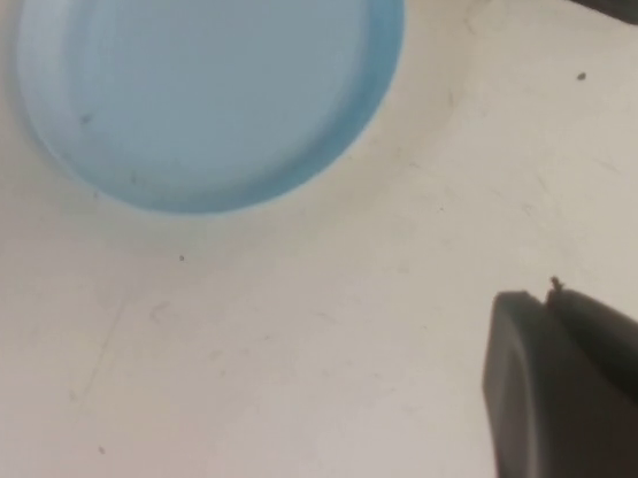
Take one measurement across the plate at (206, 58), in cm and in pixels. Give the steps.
True span ~ 19.5 cm
Opposite edges: (14, 70), (396, 70)
Span in pixels = 396 - 14 = 382 px
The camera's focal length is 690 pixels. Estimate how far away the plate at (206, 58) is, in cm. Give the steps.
Depth = focal length * true span / span in pixels = 690 * 19.5 / 382 = 35.2 cm
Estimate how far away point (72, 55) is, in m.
0.37
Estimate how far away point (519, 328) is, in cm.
9.9
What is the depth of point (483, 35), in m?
0.34
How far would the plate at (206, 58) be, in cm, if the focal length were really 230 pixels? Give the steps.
Depth = focal length * true span / span in pixels = 230 * 19.5 / 382 = 11.7 cm
